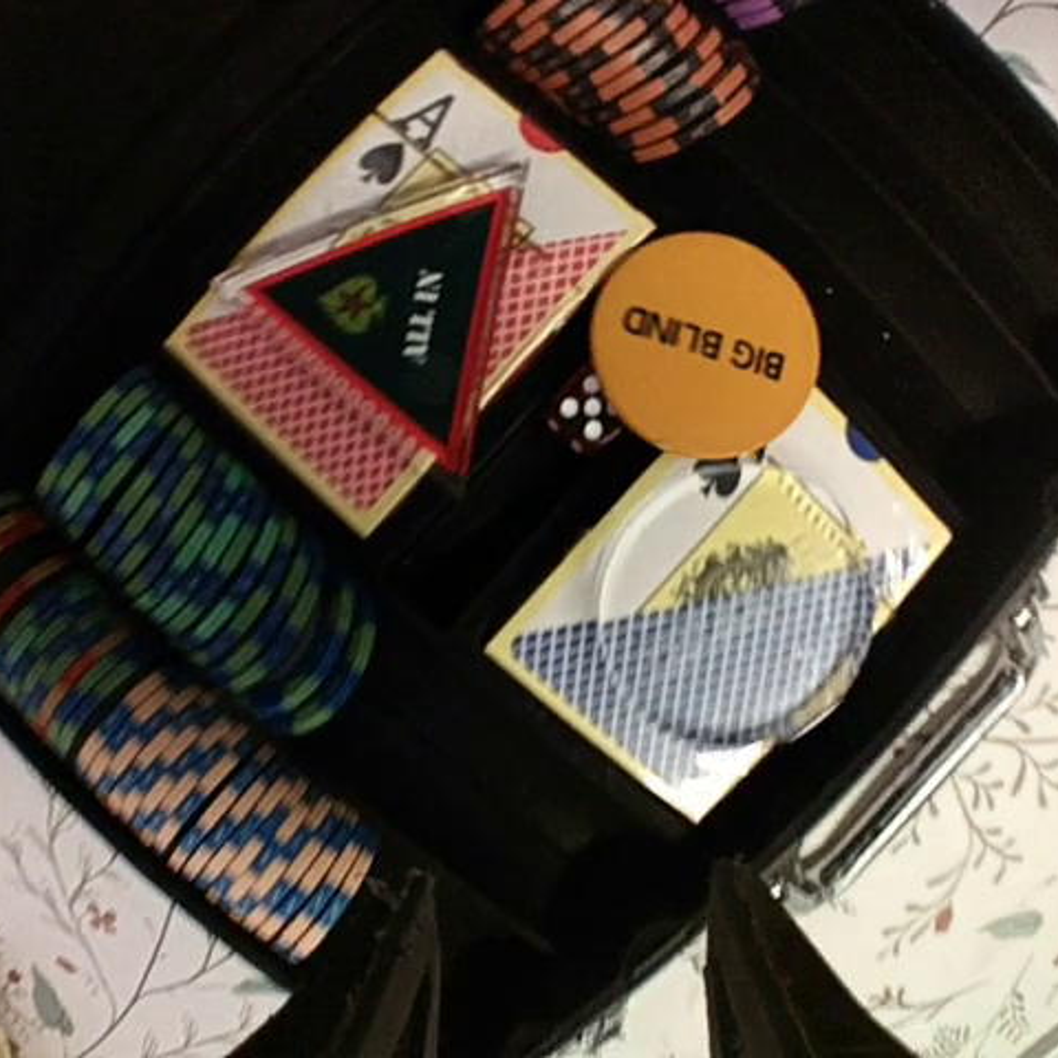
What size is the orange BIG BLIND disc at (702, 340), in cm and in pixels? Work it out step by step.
Physical size ≈ 4.8 cm
Opposite edges: (653, 241), (756, 448)
Size in the image = √((756 − 653)² + (448 − 241)²) = 231 px
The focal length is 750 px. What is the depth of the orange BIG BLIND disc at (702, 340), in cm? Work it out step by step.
Distance = focal length × physical size ÷ size in the image = 750 × 4.8 ÷ 231 = 15.6 cm
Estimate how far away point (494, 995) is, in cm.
17.0
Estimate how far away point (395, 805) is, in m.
0.16
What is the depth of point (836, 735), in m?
0.16
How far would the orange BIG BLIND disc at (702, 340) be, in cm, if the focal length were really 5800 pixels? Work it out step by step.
Distance = focal length × physical size ÷ size in the image = 5800 × 4.8 ÷ 231 = 120.5 cm
